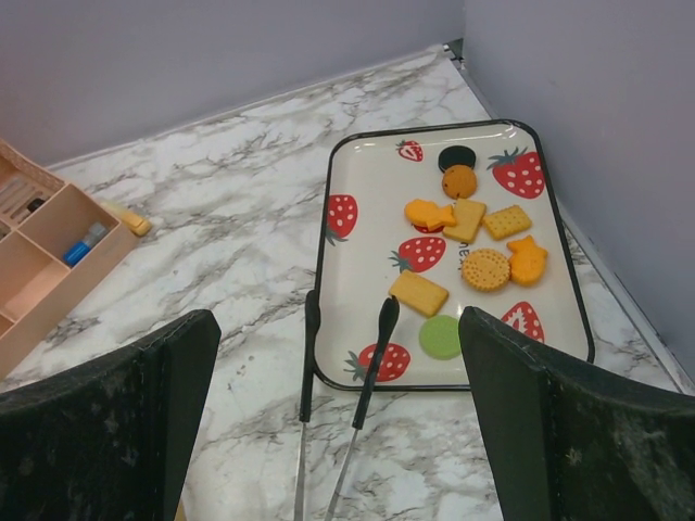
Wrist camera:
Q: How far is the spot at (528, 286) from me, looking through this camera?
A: 43.4 cm from the camera.
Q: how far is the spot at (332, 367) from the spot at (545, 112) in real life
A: Approximately 39.3 cm.
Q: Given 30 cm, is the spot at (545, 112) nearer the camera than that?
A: no
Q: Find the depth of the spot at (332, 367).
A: About 42.6 cm.
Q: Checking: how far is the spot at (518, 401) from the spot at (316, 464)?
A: Approximately 33.1 cm.
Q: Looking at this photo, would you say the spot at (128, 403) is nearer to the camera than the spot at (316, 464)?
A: yes
